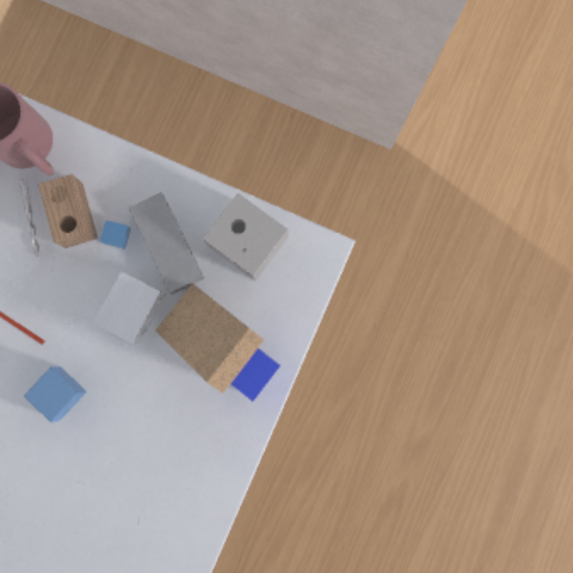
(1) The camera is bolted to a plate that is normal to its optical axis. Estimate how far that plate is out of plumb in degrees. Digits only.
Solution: 85
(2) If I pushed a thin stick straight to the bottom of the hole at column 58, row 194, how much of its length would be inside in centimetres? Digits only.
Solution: 0.6
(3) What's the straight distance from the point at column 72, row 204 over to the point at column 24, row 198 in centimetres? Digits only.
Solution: 7.8
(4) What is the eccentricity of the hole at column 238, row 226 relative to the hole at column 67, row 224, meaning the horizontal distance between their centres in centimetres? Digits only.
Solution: 18.0
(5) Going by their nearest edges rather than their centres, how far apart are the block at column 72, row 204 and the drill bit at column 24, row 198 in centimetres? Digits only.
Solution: 2.3
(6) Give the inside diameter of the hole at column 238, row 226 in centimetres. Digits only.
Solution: 1.6
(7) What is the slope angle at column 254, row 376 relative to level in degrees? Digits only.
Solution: 0
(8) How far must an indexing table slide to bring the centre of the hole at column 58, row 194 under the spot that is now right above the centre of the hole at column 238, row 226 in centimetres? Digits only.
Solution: 19.4
